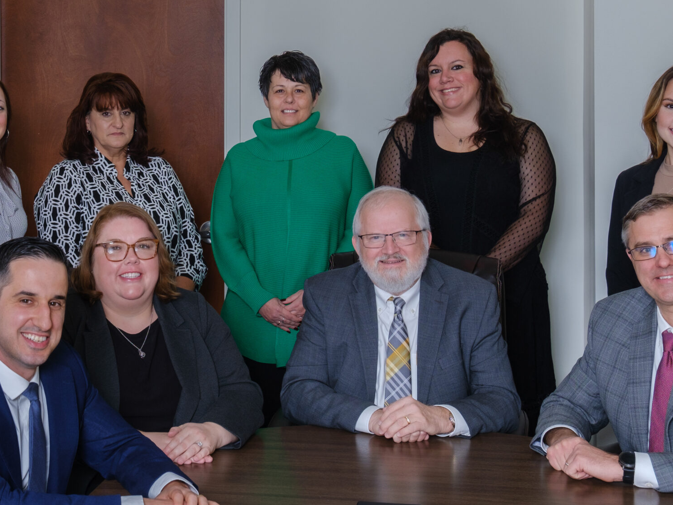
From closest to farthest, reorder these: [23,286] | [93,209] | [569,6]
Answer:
[23,286] → [93,209] → [569,6]

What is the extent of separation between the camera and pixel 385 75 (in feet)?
14.2

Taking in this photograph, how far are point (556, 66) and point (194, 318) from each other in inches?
93.2

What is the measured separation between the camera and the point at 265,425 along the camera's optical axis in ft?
11.9

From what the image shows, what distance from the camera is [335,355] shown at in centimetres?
270

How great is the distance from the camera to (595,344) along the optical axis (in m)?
2.43

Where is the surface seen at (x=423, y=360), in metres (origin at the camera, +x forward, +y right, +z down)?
(2.65, 0.25, 0.32)

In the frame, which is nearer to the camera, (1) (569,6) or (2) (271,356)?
(2) (271,356)

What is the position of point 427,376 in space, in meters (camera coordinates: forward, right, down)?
(2.64, 0.26, 0.36)

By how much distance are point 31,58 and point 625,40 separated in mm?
2814

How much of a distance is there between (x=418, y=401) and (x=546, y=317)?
129cm

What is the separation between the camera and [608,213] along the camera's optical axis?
3937mm

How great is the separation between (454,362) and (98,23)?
2784 millimetres

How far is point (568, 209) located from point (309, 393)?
6.93 ft

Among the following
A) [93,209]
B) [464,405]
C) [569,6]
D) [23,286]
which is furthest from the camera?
[569,6]

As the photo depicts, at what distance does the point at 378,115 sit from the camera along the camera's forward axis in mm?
4338

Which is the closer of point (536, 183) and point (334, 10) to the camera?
point (536, 183)

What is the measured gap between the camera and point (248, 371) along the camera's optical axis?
2.75 metres

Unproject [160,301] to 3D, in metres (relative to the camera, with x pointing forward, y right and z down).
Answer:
(2.66, -0.53, 0.15)

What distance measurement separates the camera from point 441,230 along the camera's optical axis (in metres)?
3.47

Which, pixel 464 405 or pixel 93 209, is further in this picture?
pixel 93 209

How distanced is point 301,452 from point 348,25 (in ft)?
8.78

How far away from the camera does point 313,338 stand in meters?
2.71
